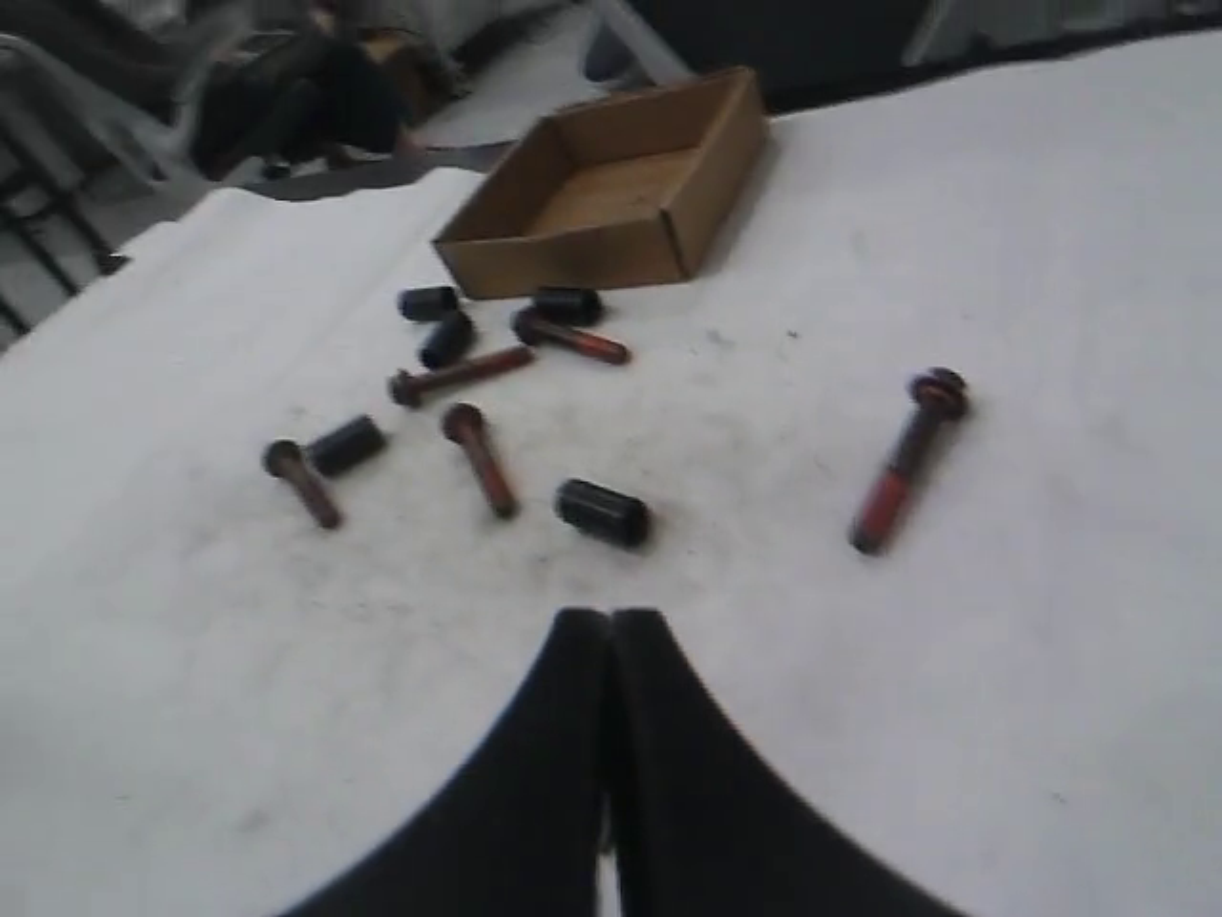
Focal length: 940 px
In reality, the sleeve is 1.8 cm wide.
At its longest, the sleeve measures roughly 3.9 cm.
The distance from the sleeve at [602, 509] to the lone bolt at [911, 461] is 11.0 cm.
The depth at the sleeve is 34.5 cm.
